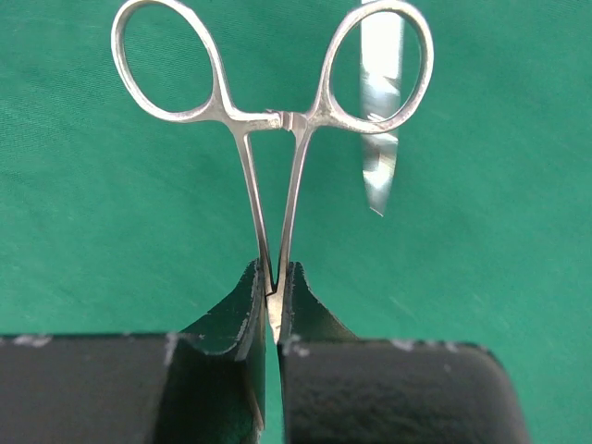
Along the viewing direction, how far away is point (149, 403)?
about 3.0 cm
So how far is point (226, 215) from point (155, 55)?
about 8.1 cm
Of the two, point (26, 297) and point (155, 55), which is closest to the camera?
point (155, 55)
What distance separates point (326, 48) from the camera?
about 15.5 cm
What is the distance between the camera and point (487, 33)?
about 15.2 cm
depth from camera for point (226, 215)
about 19.2 cm
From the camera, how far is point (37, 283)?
about 21.1 cm
